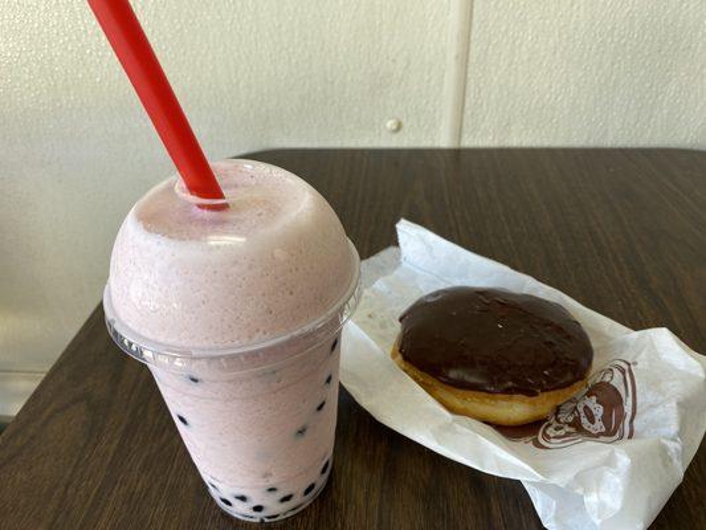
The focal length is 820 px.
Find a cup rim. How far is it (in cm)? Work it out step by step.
Position in the image: (194, 354)
Opposite edges: (119, 346), (353, 312)
Size in the image = √((353 - 119)² + (346 - 312)²) = 236 px
Actual size ≈ 9.1 cm
Distance = focal length × actual size / size in the image = 820 × 9.1 / 236 = 31.6 cm
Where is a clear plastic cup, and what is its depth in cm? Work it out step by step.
Position in the image: (254, 406)
Opposite edges: (109, 281), (326, 475)
Size in the image = √((326 - 109)² + (475 - 281)²) = 291 px
Actual size ≈ 12.1 cm
Distance = focal length × actual size / size in the image = 820 × 12.1 / 291 = 34.1 cm
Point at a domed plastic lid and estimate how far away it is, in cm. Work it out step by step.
Position in the image: (228, 266)
Opposite edges: (106, 290), (350, 243)
Size in the image = √((350 - 106)² + (290 - 243)²) = 248 px
Actual size ≈ 9.6 cm
Distance = focal length × actual size / size in the image = 820 × 9.6 / 248 = 31.7 cm
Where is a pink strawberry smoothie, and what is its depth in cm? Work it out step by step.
Position in the image: (240, 327)
Opposite edges: (213, 163), (274, 518)
Size in the image = √((274 - 213)² + (518 - 163)²) = 360 px
Actual size ≈ 14.3 cm
Distance = focal length × actual size / size in the image = 820 × 14.3 / 360 = 32.6 cm
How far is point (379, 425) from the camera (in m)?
0.411
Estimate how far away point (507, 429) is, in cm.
40.9
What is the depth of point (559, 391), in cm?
40.6
